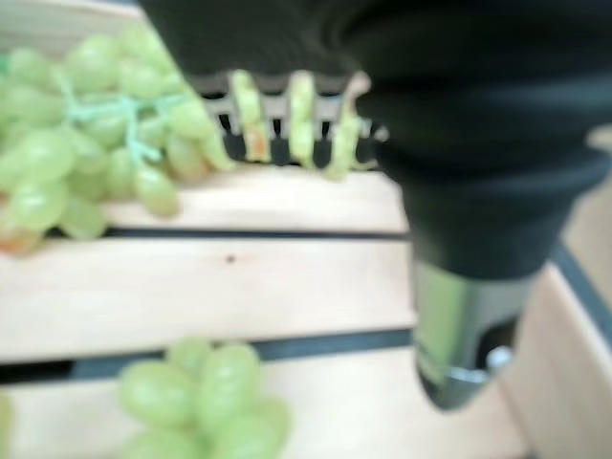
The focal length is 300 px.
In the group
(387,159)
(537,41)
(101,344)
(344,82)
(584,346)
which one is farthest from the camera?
(101,344)

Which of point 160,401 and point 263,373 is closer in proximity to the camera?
point 160,401

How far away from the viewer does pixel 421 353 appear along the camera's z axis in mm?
91

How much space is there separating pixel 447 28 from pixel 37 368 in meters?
0.21

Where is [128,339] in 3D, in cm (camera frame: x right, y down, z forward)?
(-9.9, 5.0, 16.2)

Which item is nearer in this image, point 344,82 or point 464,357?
point 464,357

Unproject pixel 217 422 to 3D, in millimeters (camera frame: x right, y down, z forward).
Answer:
(-37, 68, 116)

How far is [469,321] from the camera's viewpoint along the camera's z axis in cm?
7.5

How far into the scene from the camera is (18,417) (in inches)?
5.35

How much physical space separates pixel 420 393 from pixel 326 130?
0.16m

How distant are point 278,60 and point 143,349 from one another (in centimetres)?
15.8

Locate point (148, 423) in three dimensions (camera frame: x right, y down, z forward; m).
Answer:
(-0.064, 0.069, 0.118)

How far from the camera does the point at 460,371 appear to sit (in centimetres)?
8.4

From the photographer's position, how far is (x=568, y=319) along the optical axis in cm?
14.3

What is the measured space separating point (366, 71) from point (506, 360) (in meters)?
0.08

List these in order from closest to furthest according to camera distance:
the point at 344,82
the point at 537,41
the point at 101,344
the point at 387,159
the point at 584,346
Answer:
1. the point at 537,41
2. the point at 387,159
3. the point at 344,82
4. the point at 584,346
5. the point at 101,344

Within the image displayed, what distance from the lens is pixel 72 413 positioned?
5.60 inches

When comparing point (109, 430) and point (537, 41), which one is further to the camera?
point (109, 430)

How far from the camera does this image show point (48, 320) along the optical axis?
15.8 centimetres

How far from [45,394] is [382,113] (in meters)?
0.19

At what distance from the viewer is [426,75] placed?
0.05 meters

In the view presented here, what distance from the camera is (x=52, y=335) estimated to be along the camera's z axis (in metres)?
0.15

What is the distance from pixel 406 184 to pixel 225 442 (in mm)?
111
